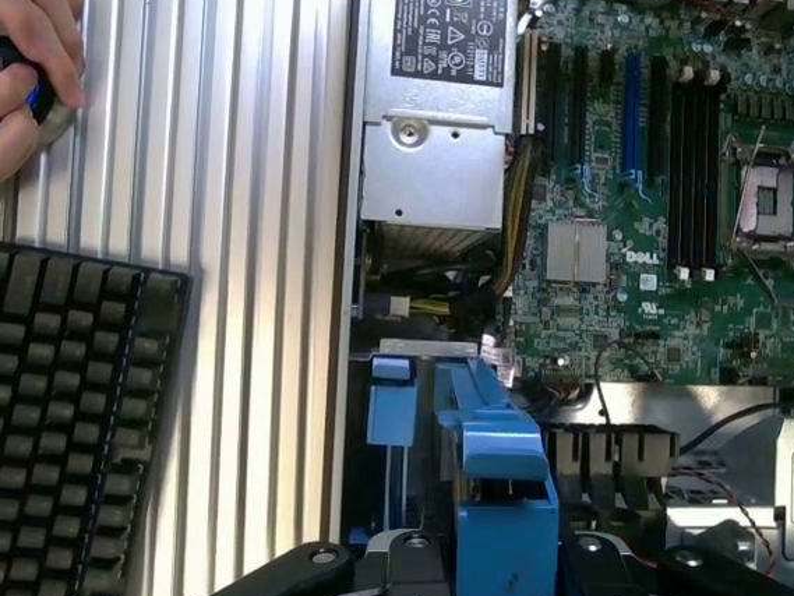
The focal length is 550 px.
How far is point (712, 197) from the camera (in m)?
0.41
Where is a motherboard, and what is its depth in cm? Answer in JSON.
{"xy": [695, 235], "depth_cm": 40.4}
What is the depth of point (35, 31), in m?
0.32
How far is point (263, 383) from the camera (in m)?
0.38
